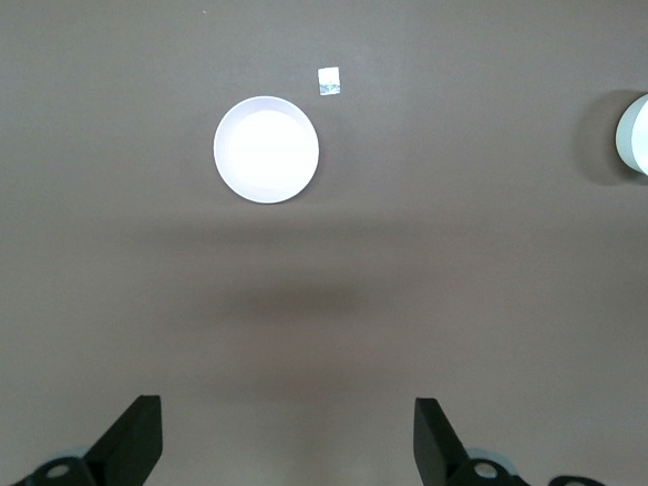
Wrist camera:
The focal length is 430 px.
| deeper object, the spot at [191, 12] vs the spot at [68, 337] | spot at [68, 337] |
| additional distance the spot at [243, 411] beyond the spot at [62, 171] (centimeters) | 10 |
| farther from camera (the spot at [100, 86] vs the spot at [534, 328]) | spot at [534, 328] |
| estimated depth of the spot at [514, 300] (centimeters) | 59 |
| estimated 3D distance, the spot at [514, 300] to the spot at [68, 337] (centimeters) | 62 |
